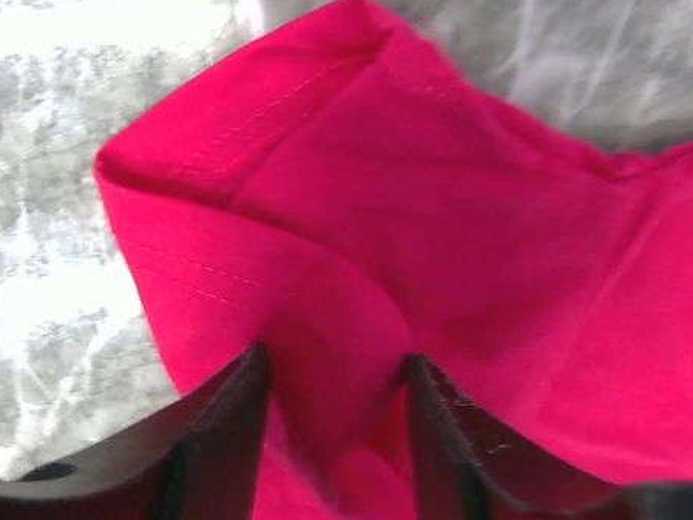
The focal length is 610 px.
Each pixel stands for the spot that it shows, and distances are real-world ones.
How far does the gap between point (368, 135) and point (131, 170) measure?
5.5 centimetres

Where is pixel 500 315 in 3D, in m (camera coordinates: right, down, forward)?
(0.041, 0.015, 0.158)

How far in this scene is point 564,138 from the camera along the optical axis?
146 mm

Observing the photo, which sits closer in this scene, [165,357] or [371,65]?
[371,65]

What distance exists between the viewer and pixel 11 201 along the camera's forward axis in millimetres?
143

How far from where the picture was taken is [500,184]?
5.83 inches

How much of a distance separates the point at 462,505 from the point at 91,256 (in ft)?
0.389

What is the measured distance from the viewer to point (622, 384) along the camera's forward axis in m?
0.175

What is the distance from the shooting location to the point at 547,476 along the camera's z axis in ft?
0.241

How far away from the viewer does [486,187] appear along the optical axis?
148 millimetres

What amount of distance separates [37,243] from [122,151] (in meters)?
0.033

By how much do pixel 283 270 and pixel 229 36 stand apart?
54mm

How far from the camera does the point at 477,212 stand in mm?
150

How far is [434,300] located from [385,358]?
20 millimetres

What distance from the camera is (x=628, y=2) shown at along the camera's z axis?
139 mm

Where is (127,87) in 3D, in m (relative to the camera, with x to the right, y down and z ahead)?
(-0.048, -0.038, 0.136)

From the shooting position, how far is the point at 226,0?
0.429ft

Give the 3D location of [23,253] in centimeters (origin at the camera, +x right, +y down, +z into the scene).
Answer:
(-7.9, -0.1, 14.8)

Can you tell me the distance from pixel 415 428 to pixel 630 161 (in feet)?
0.284
